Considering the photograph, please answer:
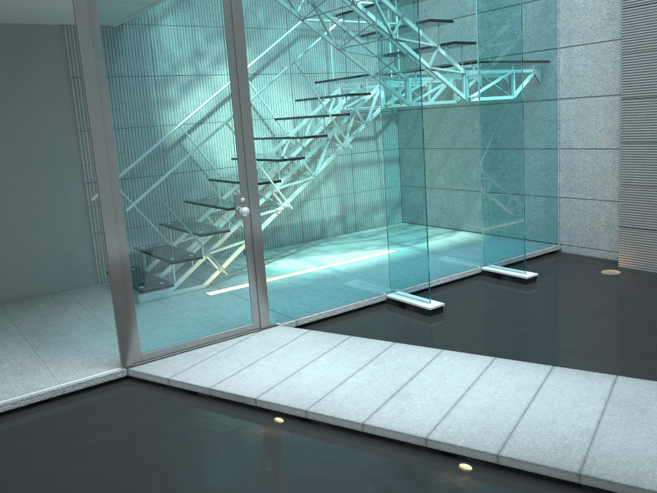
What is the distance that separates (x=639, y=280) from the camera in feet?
14.0

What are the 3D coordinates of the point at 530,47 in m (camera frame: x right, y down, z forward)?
(1.57, -1.54, 4.74)

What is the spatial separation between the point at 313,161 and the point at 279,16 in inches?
33.2

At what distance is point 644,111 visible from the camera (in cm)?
429

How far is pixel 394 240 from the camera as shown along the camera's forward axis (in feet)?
13.4

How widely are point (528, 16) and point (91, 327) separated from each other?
3833mm

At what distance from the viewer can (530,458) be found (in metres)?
2.14

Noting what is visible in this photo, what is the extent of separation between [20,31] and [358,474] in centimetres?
401

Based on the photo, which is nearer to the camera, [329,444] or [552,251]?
[329,444]

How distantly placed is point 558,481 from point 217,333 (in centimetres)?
200

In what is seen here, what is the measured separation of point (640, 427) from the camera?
2.29m

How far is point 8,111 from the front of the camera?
4.52 meters

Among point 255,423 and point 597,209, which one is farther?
point 597,209

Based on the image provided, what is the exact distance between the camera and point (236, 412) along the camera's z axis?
278 cm

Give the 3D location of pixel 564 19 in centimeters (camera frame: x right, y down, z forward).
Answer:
(187, -180, 485)

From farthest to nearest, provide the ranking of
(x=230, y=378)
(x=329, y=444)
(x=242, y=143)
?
(x=242, y=143) > (x=230, y=378) > (x=329, y=444)

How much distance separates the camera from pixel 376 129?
398cm

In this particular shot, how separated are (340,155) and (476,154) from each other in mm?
1235

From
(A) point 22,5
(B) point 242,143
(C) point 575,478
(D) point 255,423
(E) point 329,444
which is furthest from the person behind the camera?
(A) point 22,5

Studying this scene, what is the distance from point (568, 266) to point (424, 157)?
1.78 meters

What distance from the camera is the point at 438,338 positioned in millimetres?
3480

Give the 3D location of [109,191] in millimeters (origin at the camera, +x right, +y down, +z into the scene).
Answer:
(-1072, -269, 3056)

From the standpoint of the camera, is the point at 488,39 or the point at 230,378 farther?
the point at 488,39
